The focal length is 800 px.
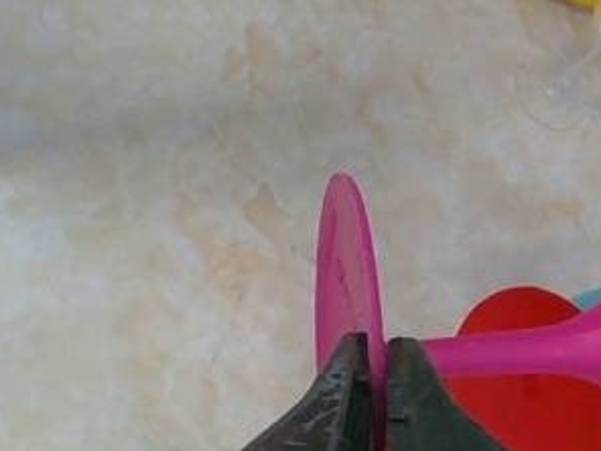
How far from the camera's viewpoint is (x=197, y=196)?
1.753 feet

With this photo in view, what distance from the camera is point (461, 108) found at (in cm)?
61.8

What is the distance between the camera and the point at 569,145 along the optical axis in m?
0.638

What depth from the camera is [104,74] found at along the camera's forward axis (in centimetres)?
54.3

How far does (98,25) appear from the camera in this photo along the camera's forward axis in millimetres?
554

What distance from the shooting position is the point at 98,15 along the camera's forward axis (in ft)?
1.825

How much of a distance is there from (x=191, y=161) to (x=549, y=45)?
331 millimetres

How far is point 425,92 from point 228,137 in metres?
0.163

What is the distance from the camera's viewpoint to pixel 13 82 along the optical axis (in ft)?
1.723

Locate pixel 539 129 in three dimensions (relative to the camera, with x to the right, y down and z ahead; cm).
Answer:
(19.6, -7.9, 63.4)

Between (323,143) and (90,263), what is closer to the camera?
(90,263)

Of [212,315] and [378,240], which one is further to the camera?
[378,240]

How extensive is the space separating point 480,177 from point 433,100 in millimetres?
70

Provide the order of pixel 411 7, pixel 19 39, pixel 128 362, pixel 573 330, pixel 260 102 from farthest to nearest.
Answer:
pixel 411 7 > pixel 260 102 > pixel 19 39 > pixel 128 362 > pixel 573 330

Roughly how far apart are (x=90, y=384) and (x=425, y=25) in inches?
14.59

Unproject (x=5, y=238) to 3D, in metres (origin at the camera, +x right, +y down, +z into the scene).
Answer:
(-0.172, 0.008, 0.493)

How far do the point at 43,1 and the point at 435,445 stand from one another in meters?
0.524

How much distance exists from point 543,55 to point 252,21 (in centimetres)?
25.1

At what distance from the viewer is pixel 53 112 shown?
0.526 metres

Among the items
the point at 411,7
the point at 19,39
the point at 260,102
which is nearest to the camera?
the point at 19,39

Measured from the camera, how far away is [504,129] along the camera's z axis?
62.4cm

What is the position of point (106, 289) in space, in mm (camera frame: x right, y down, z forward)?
(-115, 39, 499)

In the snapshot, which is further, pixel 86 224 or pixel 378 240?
pixel 378 240
